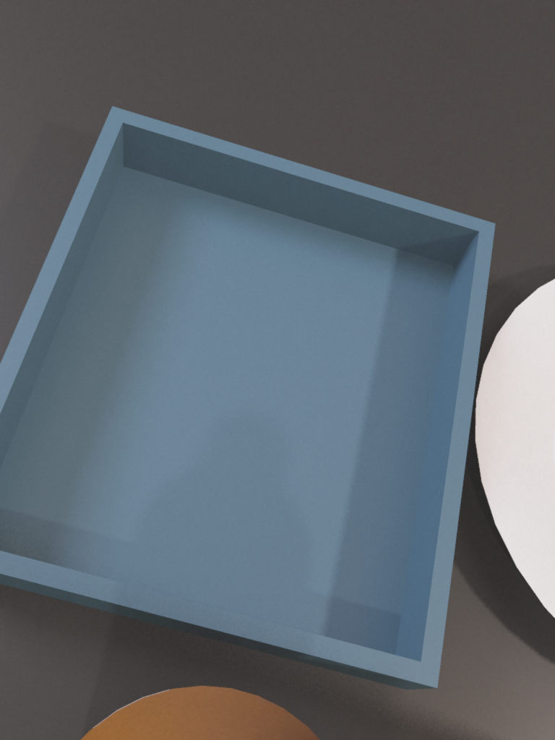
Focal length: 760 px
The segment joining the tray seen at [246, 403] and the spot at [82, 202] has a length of 10.2 cm.
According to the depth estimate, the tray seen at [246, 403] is 30.5 cm from the camera.
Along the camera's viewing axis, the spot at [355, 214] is 33.3 cm out.
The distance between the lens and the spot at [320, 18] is 40.4 cm.
